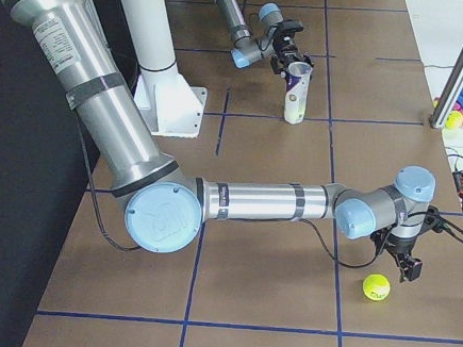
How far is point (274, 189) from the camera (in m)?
0.827
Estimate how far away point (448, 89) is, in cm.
132.9
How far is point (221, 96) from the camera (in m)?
1.548
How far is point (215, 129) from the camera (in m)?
1.439
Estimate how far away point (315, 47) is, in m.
1.738
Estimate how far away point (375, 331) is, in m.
1.010
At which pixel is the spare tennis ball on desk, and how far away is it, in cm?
(455, 120), 154.8 cm
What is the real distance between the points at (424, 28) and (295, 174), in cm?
130.0
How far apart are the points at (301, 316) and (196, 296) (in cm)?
28.7
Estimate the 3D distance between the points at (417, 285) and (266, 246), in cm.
43.3
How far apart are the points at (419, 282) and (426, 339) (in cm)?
15.6
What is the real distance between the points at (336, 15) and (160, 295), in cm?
157.4
